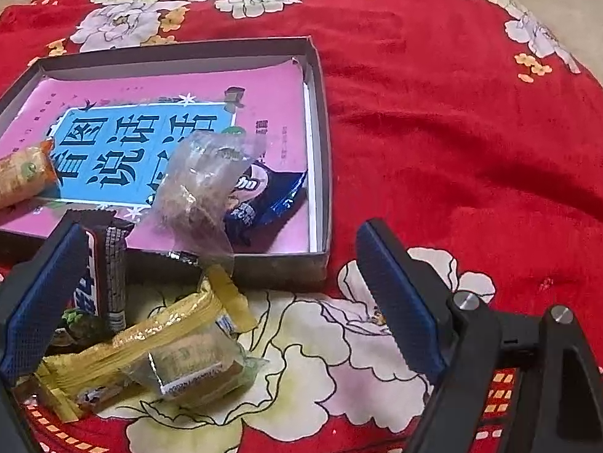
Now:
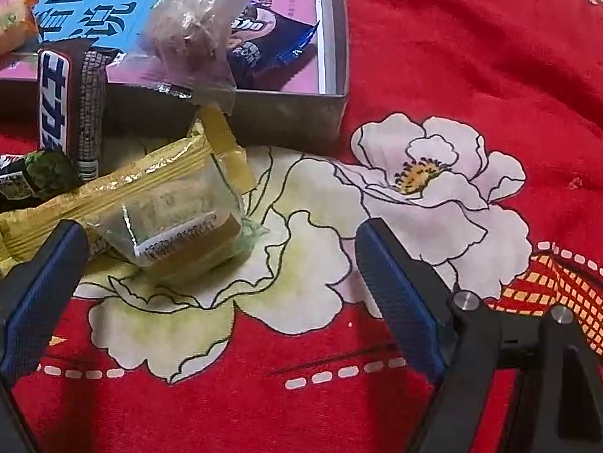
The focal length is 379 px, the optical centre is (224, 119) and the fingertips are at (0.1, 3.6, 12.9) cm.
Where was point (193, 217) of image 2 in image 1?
[204, 367]
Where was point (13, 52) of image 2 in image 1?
[36, 196]
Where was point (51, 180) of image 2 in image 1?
[87, 332]
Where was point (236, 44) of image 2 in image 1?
[234, 205]
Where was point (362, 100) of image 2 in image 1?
[347, 237]
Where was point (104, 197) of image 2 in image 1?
[133, 348]
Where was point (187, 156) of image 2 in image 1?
[197, 312]
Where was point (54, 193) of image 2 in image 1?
[91, 341]
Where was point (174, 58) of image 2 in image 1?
[181, 231]
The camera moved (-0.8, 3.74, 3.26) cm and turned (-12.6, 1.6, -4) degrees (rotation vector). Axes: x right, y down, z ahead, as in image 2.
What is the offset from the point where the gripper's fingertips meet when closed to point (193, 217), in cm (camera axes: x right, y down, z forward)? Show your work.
Same point in image 1: (204, 367)
Lens distortion: too large to triangulate
Depth by eye ≈ 11.3 cm
Right of the camera = (x - centre x) × depth / focal length = (193 - 224) × 11.3 / 379 = -0.9 cm
Down from the camera = (y - centre y) × depth / focal length = (217 - 119) × 11.3 / 379 = 2.9 cm
Offset = (right, down, depth) - fingertips = (-0.9, 2.9, 11.3) - (0.1, 3.6, 12.9) = (-1.0, -0.7, -1.6) cm
Would closing now pinch that exact spot? maybe
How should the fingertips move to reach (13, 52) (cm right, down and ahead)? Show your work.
Same point in image 1: (36, 196)
Lens distortion: too large to triangulate
Depth by eye ≈ 23.2 cm
Right of the camera ≈ -14.7 cm
Down from the camera ≈ -4.7 cm
Offset = (right, down, depth) - fingertips = (-14.7, -4.7, 23.2) - (0.1, 3.6, 12.9) = (-14.8, -8.3, 10.3) cm
Would closing now pinch that exact spot? no
